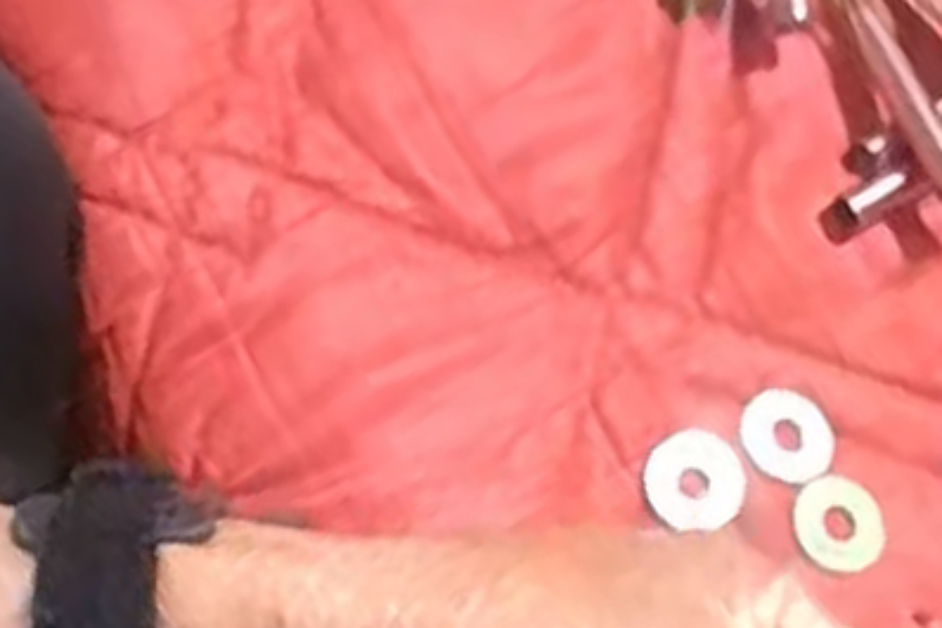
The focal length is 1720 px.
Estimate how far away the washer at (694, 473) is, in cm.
39.9
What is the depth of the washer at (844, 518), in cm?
39.8
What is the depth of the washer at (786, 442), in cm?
40.2
